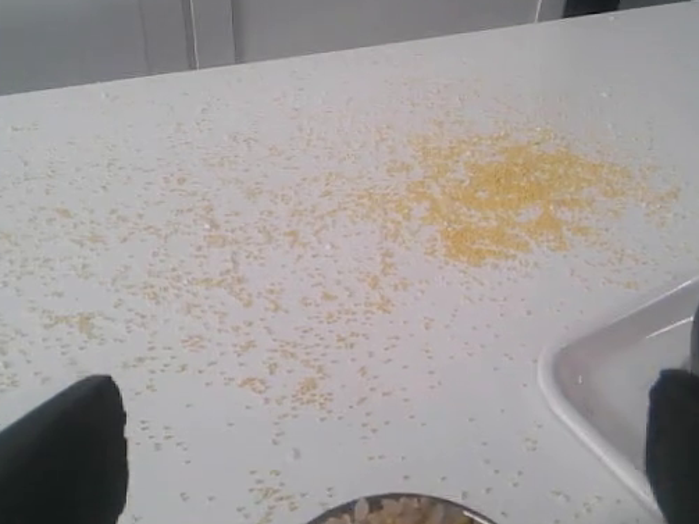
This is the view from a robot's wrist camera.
Of the spot at pixel x=652, y=242 and the spot at pixel x=11, y=338, the more remote from the camera is the spot at pixel x=652, y=242.
The distance from the camera to the spot at pixel x=18, y=388 is 281 millimetres.
Along the camera's viewing axis, the spot at pixel x=631, y=234 is 374 millimetres out.
Taking depth into account, the spot at pixel x=652, y=242 and the spot at pixel x=18, y=388 are 315 millimetres apart.
Between the spot at pixel x=89, y=178 and the spot at pixel x=189, y=295, the greater distance from the camera belongs to the spot at pixel x=89, y=178.
The spot at pixel x=370, y=184 appears at a camera distance of 406 millimetres.
